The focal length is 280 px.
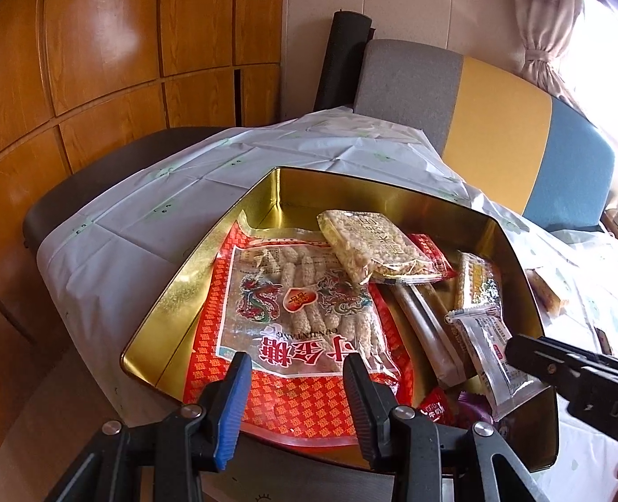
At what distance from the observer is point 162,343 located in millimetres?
160

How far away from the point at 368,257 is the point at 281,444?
0.149 metres

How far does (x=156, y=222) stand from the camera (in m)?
0.313

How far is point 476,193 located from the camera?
1.377ft

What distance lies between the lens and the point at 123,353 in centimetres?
11.9

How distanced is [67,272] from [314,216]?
317 millimetres

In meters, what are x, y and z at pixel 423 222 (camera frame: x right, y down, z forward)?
(0.138, -0.038, 0.311)

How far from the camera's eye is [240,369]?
0.096 m

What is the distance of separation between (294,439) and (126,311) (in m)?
0.191

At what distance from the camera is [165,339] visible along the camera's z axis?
16.4 centimetres

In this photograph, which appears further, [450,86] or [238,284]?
[450,86]

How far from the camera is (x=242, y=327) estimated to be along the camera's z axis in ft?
0.550

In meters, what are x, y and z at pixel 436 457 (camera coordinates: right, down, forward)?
(0.034, 0.051, 0.050)

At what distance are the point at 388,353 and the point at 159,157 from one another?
0.579 m

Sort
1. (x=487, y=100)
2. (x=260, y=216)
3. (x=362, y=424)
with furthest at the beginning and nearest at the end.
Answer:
(x=487, y=100) → (x=260, y=216) → (x=362, y=424)

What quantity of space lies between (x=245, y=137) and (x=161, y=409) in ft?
1.844

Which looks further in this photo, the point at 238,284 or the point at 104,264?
the point at 104,264

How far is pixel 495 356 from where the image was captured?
144 millimetres

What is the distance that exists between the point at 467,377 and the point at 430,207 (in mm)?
202

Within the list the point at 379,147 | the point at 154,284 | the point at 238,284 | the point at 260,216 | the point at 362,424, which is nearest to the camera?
the point at 362,424

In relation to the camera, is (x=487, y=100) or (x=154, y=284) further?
(x=487, y=100)

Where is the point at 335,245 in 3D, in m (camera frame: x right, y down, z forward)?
(0.024, -0.005, 0.243)

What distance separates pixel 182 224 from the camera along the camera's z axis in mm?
311
